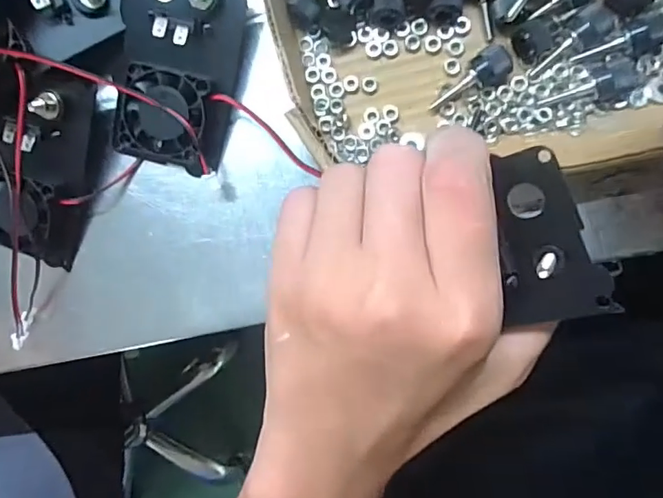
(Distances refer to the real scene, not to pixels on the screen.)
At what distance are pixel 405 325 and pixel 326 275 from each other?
0.03m

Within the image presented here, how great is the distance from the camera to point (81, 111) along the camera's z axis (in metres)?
0.22

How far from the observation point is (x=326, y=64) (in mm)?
230

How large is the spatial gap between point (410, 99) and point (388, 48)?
25 mm

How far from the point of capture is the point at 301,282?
167 millimetres

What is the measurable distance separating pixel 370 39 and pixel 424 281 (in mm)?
126

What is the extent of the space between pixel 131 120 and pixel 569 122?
0.624ft

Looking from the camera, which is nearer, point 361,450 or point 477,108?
point 361,450

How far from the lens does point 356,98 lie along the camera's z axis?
9.20 inches

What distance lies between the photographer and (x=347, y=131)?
0.768 ft

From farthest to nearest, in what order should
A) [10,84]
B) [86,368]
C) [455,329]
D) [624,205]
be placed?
[86,368] → [624,205] → [10,84] → [455,329]

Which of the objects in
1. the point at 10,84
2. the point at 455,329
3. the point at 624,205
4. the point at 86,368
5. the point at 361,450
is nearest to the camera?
the point at 455,329

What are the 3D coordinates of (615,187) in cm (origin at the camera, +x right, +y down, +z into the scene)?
(12.2, -2.7, 23.7)

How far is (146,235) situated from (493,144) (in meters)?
0.17

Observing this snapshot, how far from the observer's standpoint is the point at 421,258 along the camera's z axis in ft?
0.51

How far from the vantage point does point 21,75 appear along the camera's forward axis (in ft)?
0.68

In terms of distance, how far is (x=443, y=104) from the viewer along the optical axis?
230 mm

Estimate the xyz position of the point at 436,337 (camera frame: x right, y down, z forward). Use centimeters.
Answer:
(2.9, 2.5, 15.4)

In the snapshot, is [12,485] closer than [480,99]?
No

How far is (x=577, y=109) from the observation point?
0.742 feet

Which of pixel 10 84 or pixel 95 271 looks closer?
pixel 10 84

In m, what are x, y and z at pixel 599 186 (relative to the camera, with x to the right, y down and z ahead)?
(0.116, -0.028, 0.239)

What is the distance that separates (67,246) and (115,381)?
372 mm
